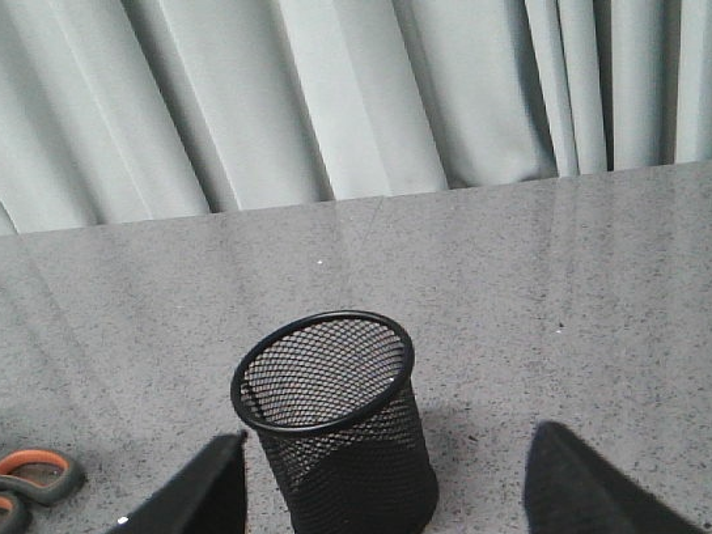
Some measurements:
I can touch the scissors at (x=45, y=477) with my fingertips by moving 21.6 cm to the left, 17.9 cm down and 25.1 cm forward.
